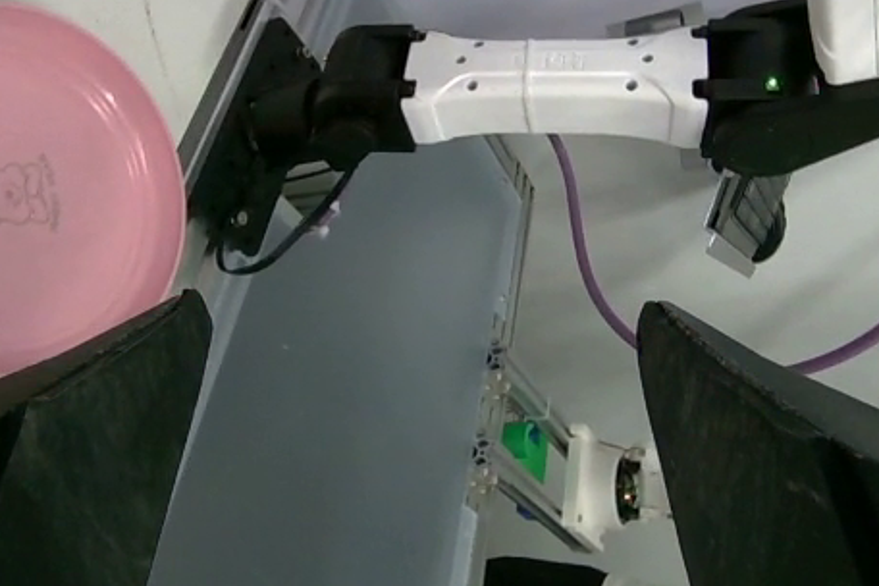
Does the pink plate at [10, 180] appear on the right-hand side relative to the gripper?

no

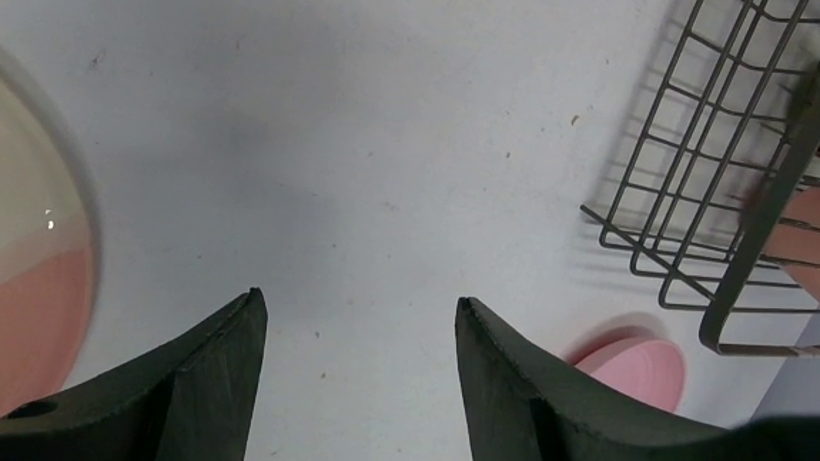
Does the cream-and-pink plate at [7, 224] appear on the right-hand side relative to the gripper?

no

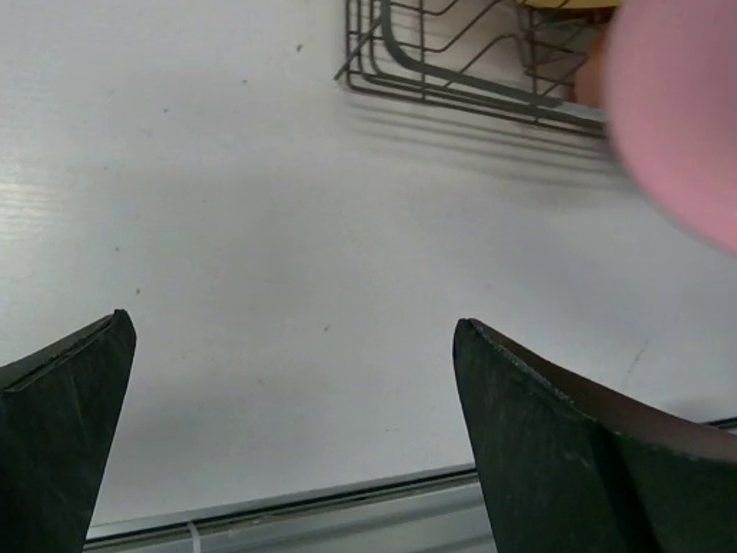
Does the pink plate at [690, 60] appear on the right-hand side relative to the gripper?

yes

